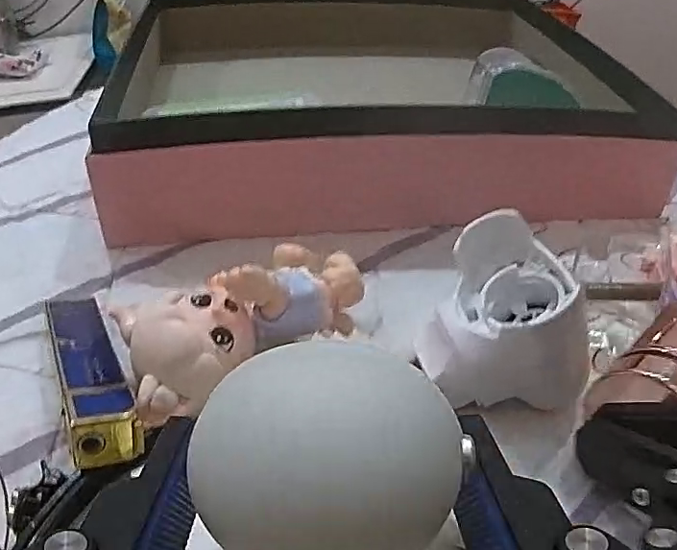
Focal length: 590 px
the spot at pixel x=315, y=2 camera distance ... 39 centimeters
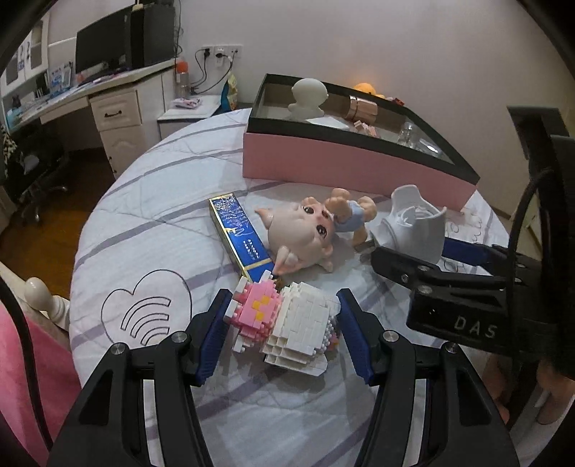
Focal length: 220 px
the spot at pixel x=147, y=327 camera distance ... 10 centimeters
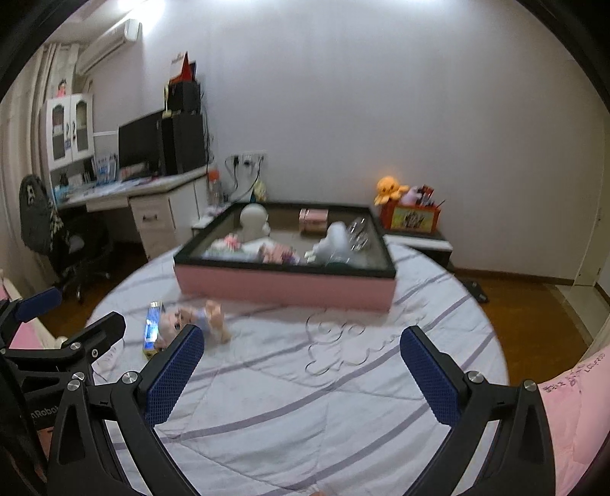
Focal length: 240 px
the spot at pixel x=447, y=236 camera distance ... 138 centimeters
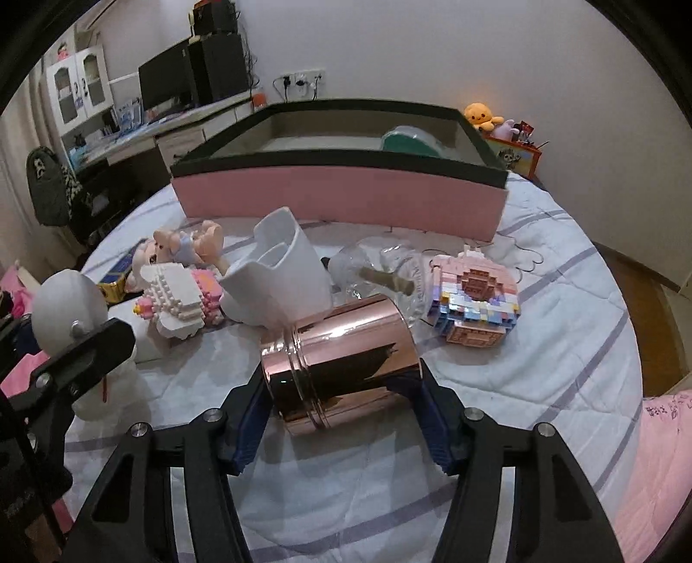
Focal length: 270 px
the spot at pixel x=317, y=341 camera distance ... 9 centimeters
